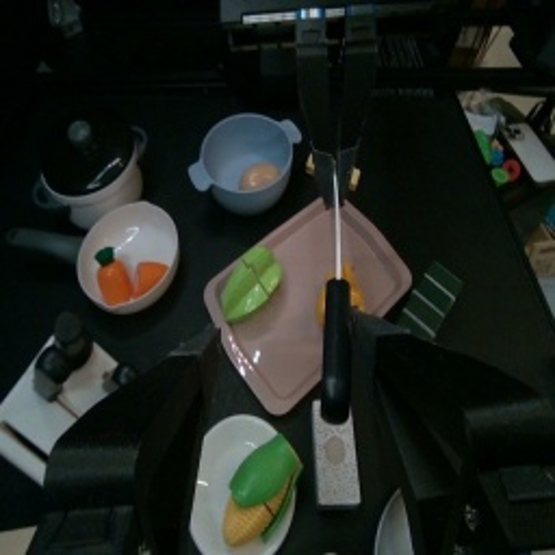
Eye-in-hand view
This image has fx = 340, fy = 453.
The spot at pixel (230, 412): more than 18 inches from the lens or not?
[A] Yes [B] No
[B] No
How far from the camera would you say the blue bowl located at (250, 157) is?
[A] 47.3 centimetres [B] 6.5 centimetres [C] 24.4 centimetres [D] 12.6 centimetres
[A] 47.3 centimetres
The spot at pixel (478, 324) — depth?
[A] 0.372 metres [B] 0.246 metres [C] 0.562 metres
[A] 0.372 metres
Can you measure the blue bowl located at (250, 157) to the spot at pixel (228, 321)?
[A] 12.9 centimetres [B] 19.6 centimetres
[B] 19.6 centimetres
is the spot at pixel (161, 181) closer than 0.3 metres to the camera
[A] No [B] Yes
[A] No
